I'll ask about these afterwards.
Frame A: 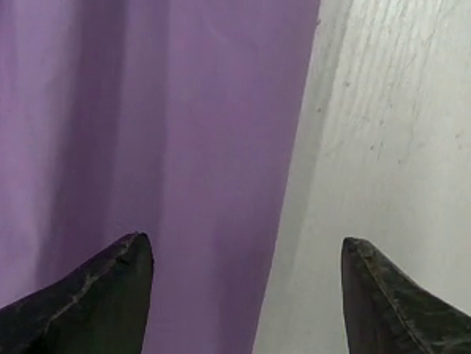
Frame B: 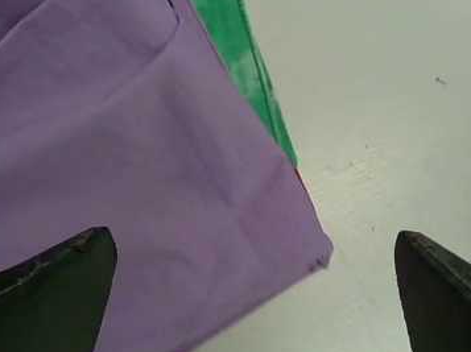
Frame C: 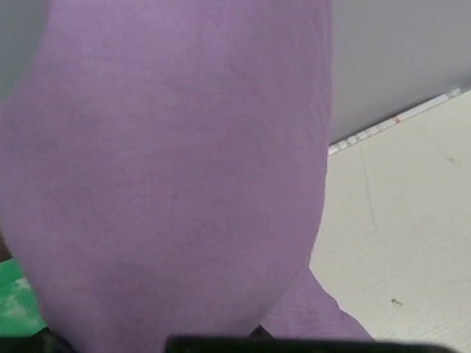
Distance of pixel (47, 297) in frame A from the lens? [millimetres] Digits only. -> 105
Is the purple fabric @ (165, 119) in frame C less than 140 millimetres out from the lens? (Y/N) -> Y.
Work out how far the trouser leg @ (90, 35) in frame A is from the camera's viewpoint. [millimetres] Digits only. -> 194
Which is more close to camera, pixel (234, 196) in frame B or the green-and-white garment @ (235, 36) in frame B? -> pixel (234, 196) in frame B
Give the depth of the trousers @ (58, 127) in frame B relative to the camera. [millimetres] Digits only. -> 253
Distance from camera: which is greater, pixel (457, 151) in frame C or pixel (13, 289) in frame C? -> pixel (457, 151) in frame C
